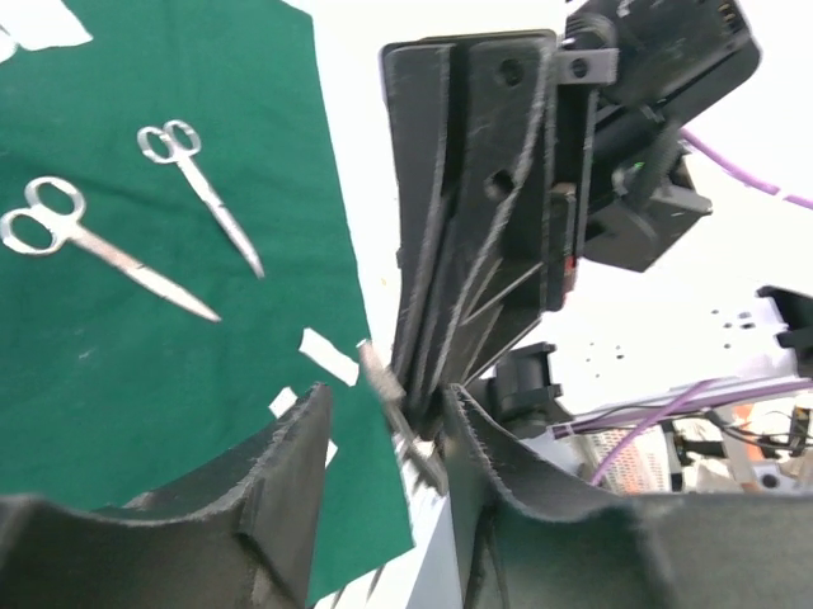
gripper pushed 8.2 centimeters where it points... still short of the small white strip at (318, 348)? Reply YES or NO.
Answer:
YES
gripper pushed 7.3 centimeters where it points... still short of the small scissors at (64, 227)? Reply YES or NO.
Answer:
YES
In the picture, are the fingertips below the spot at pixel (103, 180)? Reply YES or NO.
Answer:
YES.
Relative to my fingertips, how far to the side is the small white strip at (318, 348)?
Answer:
Maybe 76 millimeters to the left.
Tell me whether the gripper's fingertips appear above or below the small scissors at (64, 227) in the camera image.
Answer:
The gripper's fingertips appear below the small scissors at (64, 227) in the camera image.
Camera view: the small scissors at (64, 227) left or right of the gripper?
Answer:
Should be left.
